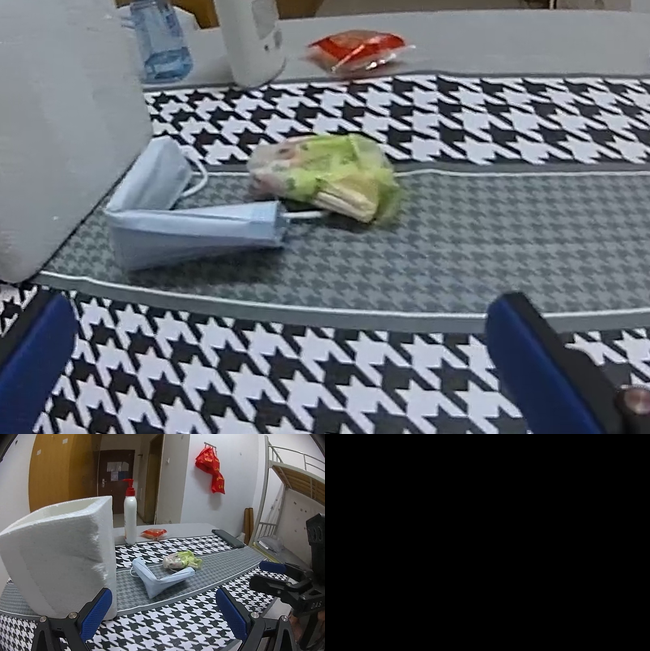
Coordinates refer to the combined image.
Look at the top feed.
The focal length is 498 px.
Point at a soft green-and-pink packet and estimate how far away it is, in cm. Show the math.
Location: (326, 175)
Endpoints: (253, 151), (400, 189)
Size in pixels = sqrt((400 - 253)^2 + (189 - 151)^2) = 152 px
Real size: about 8.8 cm
Distance from the camera = focal length * real size / size in pixels = 498 * 8.8 / 152 = 28.8 cm
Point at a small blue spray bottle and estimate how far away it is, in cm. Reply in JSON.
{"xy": [158, 32], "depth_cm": 46.4}
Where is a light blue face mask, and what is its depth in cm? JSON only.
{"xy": [197, 220], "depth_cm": 23.4}
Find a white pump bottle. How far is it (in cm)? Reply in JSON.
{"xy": [243, 4], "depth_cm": 39.3}
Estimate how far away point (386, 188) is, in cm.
25.9
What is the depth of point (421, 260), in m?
0.239
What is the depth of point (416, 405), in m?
0.174
